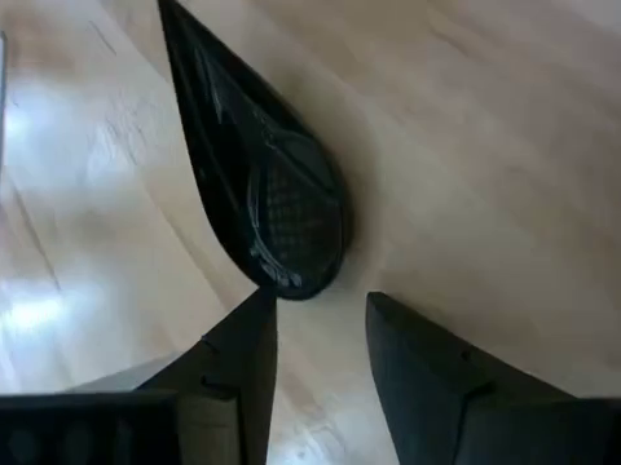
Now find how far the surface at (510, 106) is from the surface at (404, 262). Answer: The segment joining the surface at (404, 262) and the surface at (510, 106) has a length of 4.2 centimeters.
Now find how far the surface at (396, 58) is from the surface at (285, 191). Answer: The segment joining the surface at (285, 191) and the surface at (396, 58) has a length of 4.3 centimeters.
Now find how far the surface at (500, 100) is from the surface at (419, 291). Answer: The segment joining the surface at (419, 291) and the surface at (500, 100) has a length of 4.7 centimeters.
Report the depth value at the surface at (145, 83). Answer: The surface at (145, 83) sits 17.4 centimeters from the camera.
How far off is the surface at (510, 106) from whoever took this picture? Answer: The surface at (510, 106) has a depth from the camera of 8.8 centimeters.
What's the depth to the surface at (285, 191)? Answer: From the viewpoint of this photo, the surface at (285, 191) is 11.5 centimeters away.
